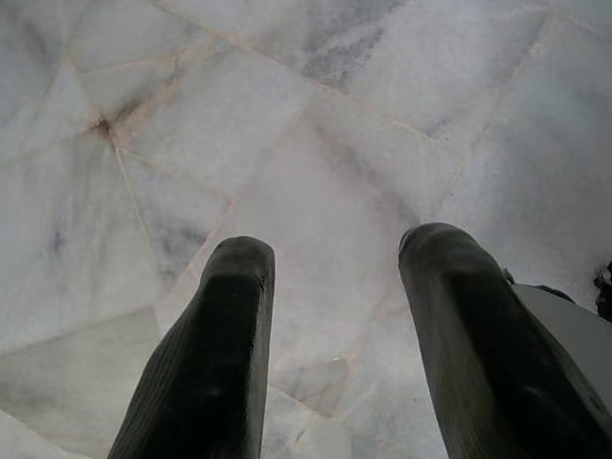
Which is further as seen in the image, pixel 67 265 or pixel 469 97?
pixel 67 265

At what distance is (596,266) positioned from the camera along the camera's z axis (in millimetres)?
592

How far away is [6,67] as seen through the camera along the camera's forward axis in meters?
0.75

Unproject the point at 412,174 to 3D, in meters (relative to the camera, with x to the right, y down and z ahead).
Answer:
(0.159, -0.082, 0.632)

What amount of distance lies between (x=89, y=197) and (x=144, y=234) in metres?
0.12

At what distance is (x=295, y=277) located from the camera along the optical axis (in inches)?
26.08

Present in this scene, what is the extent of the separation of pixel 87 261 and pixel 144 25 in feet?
1.34

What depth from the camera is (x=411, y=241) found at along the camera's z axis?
0.10m

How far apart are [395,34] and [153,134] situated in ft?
1.36

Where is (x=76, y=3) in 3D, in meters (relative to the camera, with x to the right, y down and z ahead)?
(-0.389, -0.383, 0.720)

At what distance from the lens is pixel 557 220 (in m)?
0.60

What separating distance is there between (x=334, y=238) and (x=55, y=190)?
494mm

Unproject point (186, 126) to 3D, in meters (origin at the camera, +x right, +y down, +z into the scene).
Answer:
(-0.193, -0.167, 0.692)

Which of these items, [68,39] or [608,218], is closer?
[608,218]

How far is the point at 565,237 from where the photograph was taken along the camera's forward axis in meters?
0.60

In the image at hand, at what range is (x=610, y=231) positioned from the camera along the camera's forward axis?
0.59m

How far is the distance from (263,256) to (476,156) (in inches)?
23.06

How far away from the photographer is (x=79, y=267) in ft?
2.42

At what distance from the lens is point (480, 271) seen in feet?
0.24

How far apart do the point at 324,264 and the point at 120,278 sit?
1.153 feet

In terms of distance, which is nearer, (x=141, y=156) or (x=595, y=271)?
(x=595, y=271)
